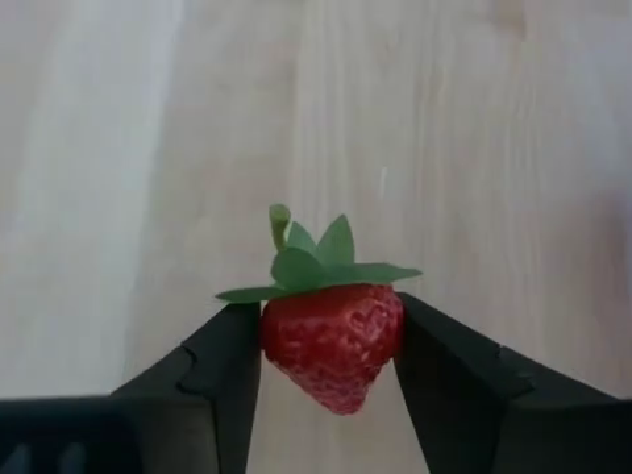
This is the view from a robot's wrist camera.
(1) the strawberry at pixel (x=332, y=335) or the spot at pixel (x=61, y=235) nearer to camera
Solution: strawberry at pixel (x=332, y=335)
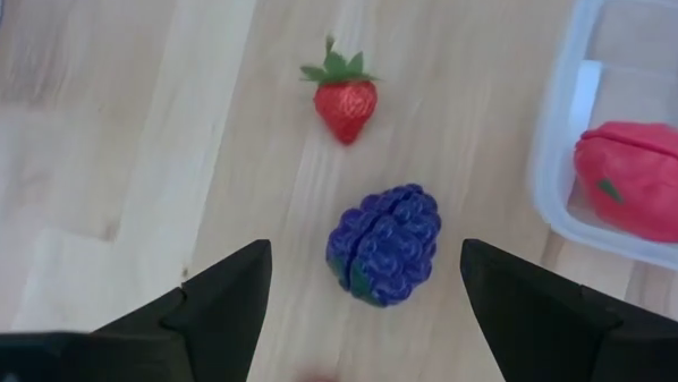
(2) the dark purple toy blackberry at pixel (x=384, y=245) or the spot at pixel (x=674, y=364) nearer to camera
Solution: spot at pixel (x=674, y=364)
